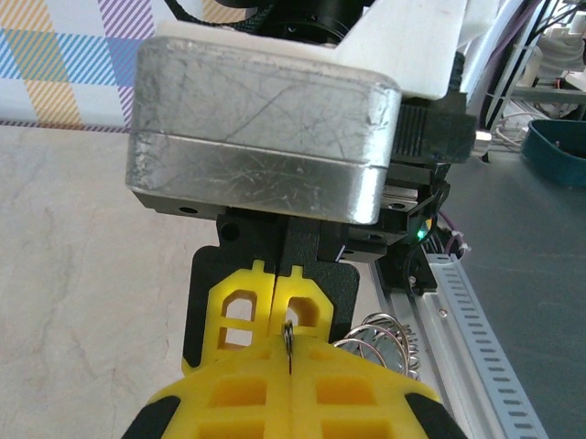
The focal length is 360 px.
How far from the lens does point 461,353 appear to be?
389 millimetres

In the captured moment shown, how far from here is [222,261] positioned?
11.3 cm

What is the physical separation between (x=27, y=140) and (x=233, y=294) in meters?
0.727

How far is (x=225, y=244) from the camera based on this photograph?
0.114 metres

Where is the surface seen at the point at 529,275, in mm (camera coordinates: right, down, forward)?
(330, 75, 486)

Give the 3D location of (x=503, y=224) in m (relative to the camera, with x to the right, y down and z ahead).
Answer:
(0.342, 0.006, 0.567)

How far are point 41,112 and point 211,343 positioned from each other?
0.817 m

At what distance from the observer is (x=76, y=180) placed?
571 mm

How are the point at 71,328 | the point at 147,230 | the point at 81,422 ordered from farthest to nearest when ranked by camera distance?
the point at 147,230 → the point at 71,328 → the point at 81,422

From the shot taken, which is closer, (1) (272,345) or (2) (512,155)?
(1) (272,345)

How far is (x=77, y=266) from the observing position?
0.438 metres

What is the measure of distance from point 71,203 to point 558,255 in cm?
72.2

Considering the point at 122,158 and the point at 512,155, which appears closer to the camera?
the point at 122,158

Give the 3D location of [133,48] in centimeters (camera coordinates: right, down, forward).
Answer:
(-28.2, -31.5, 64.9)

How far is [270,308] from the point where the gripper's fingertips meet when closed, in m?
0.021

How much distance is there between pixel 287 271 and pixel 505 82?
0.756 m

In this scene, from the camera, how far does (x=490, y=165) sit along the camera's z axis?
2.333ft

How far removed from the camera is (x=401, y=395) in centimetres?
6.4

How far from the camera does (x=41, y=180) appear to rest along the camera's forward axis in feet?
1.849

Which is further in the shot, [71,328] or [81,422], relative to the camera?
[71,328]

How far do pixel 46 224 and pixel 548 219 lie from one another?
766 millimetres

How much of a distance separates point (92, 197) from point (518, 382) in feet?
1.971

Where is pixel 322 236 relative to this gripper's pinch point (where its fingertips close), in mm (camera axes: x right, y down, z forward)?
(10, -30, 22)

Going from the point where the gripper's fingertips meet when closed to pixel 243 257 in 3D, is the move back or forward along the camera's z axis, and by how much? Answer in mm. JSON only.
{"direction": "forward", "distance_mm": 22}

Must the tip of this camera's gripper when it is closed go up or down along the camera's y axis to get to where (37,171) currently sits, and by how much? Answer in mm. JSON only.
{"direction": "up", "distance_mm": 116}

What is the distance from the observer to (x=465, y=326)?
41.7cm

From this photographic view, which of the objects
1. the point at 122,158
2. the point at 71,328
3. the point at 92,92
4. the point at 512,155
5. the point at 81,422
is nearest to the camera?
the point at 81,422
